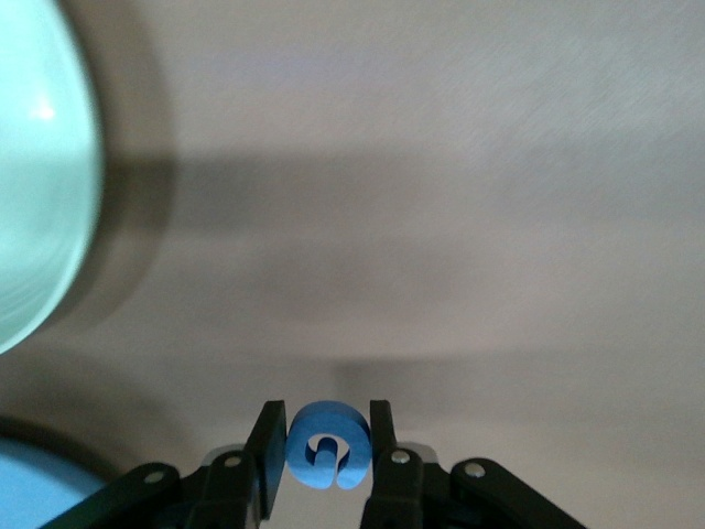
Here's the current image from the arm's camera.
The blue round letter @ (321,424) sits 14.3 cm from the camera.
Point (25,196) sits 17.3 cm from the camera.
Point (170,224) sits 17.9 cm from the camera.
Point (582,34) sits 14.9 cm from the camera.
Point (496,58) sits 15.3 cm from the camera.
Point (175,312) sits 18.9 cm from the camera.
